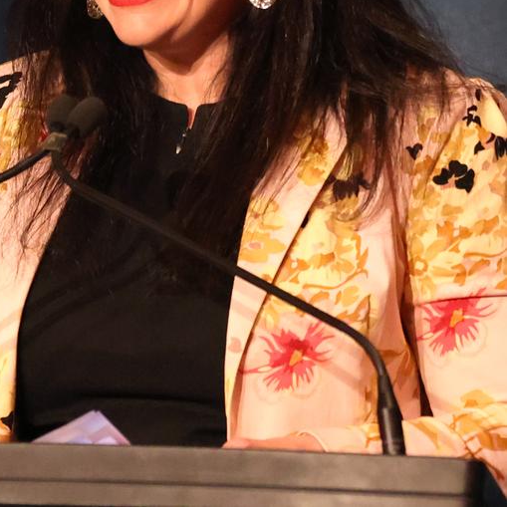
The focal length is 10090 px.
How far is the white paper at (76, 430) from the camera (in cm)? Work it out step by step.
Endpoints: (33, 441), (129, 443)
Actual size ≈ 7.0 cm
Size in pixels = √((129 - 33)² + (443 - 441)²) = 96 px
Distance = focal length · actual size / size in pixels = 10090 · 7.0 / 96 = 735.7 cm
